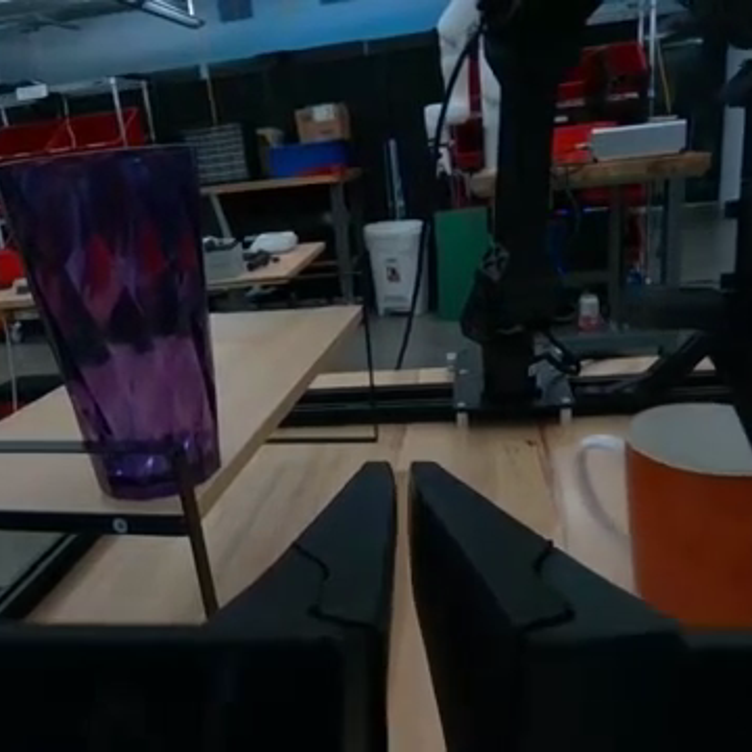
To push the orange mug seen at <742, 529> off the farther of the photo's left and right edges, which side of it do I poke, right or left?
right
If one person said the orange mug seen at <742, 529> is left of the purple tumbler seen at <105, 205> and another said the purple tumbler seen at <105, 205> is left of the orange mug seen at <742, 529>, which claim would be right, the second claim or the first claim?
the second claim
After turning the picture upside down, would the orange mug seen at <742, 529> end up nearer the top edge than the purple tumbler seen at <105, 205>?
yes
